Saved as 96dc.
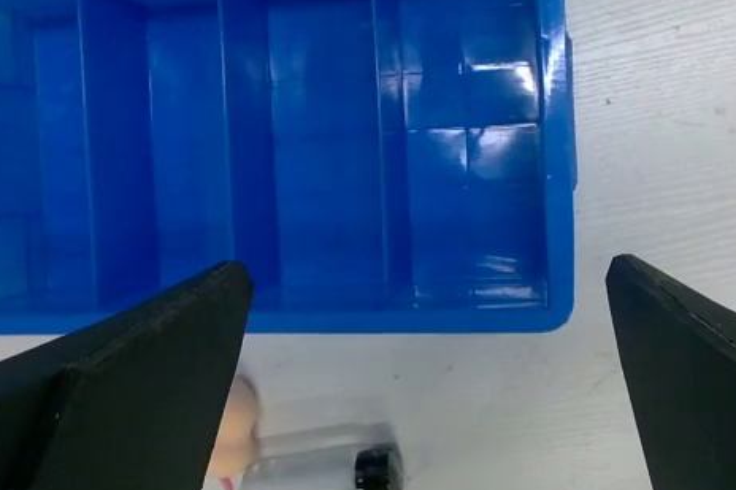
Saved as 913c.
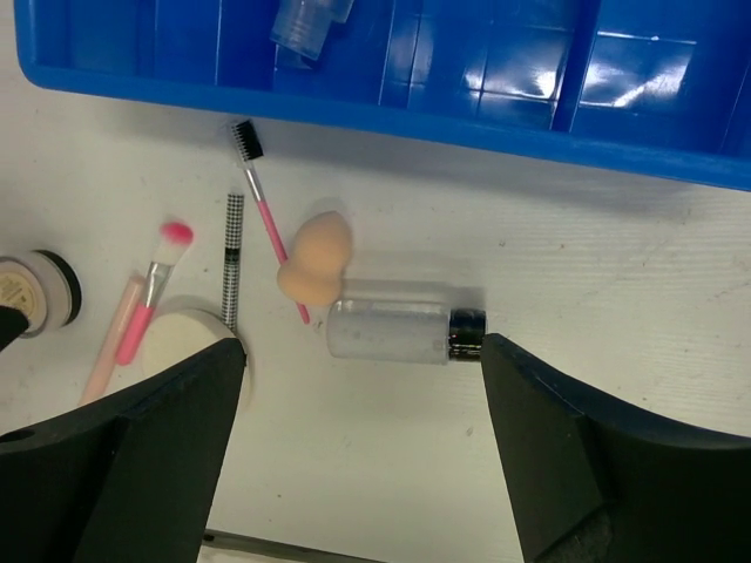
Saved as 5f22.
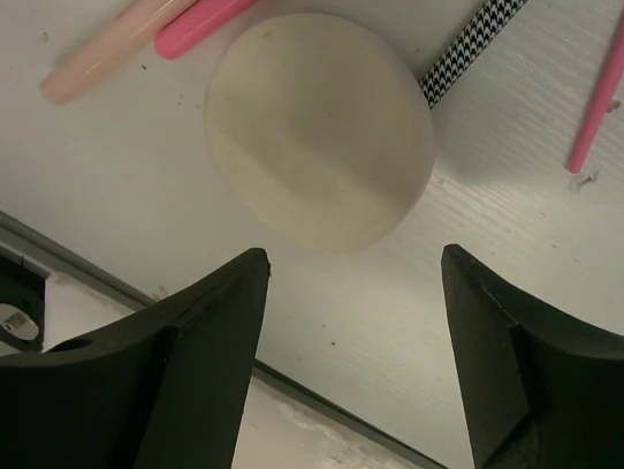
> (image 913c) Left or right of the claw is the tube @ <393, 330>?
Right.
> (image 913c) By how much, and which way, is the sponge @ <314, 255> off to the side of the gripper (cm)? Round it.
Left 3 cm.
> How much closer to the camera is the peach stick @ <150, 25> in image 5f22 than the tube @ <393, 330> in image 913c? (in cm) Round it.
9 cm.
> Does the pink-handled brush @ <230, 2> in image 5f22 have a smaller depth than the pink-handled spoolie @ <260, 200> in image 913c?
Yes.
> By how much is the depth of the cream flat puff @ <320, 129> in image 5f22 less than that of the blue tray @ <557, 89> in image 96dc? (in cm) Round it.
12 cm.
